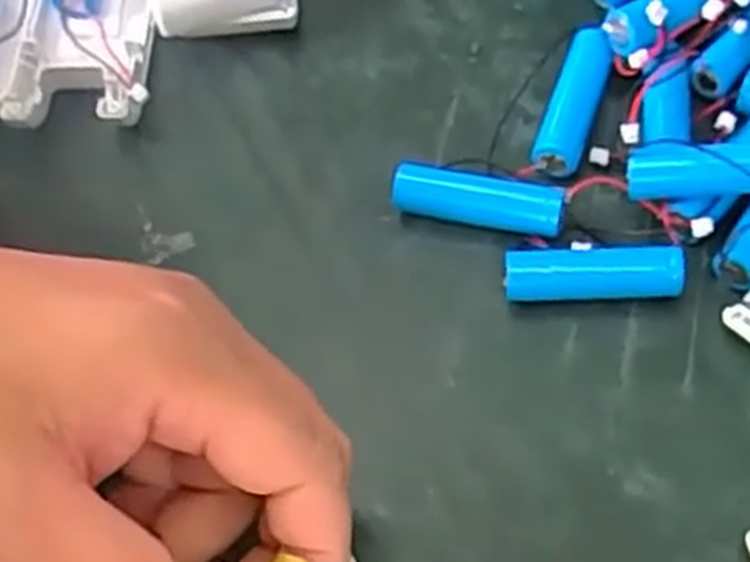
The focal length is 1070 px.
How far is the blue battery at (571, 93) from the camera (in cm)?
32.8
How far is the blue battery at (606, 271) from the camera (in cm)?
30.6
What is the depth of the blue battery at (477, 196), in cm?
31.4
